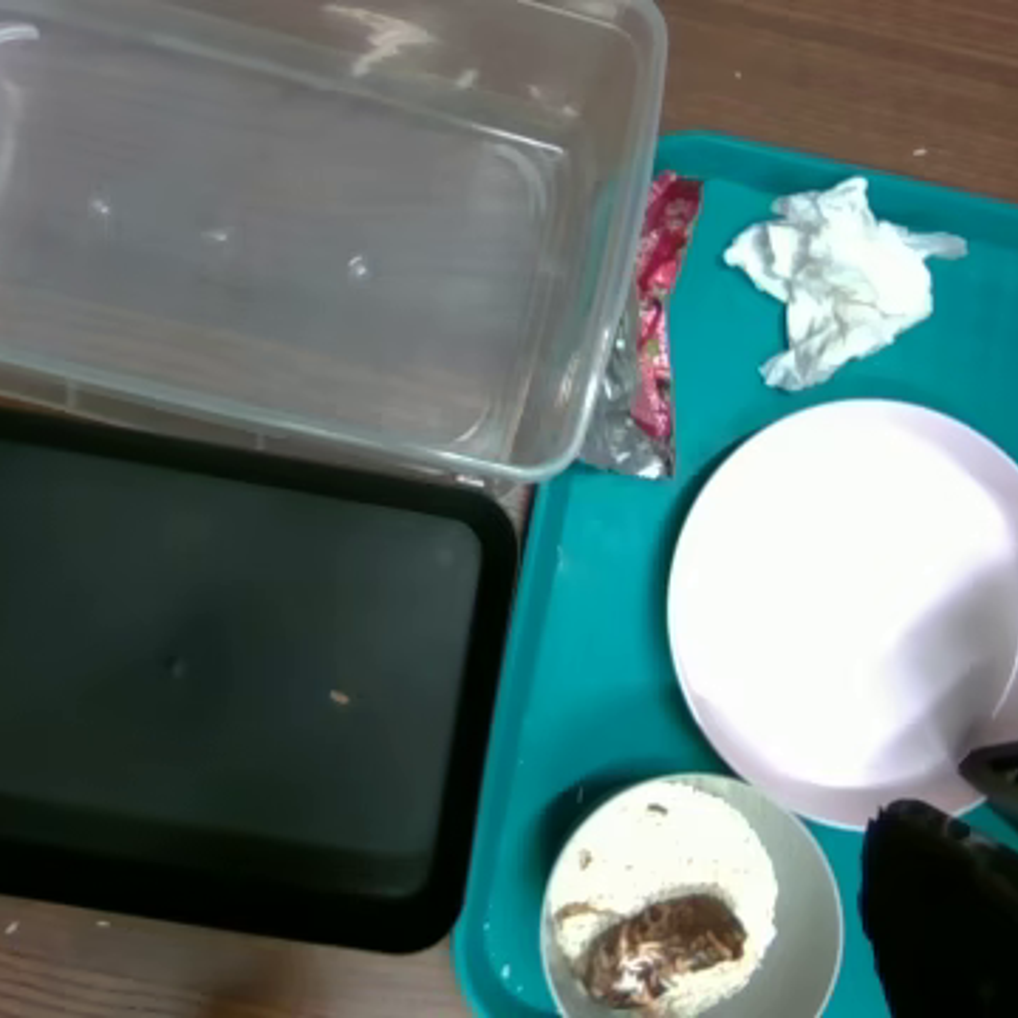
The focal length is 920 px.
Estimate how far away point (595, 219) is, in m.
0.358
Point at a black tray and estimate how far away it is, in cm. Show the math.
Position in the image: (154, 637)
Edges: (104, 907), (186, 442)
Size in the image = √((186 - 104)² + (907 - 442)²) = 472 px
Actual size ≈ 19.8 cm
Depth = focal length · actual size / size in the image = 920 · 19.8 / 472 = 38.6 cm
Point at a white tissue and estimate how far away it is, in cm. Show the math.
Position in the image: (827, 258)
Edges: (799, 197), (884, 347)
Size in the image = √((884 - 799)² + (347 - 197)²) = 172 px
Actual size ≈ 7.7 cm
Depth = focal length · actual size / size in the image = 920 · 7.7 / 172 = 41.2 cm
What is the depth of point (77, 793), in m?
0.390
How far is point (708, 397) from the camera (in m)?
0.423
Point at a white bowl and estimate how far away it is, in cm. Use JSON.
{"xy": [812, 943], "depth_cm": 37.5}
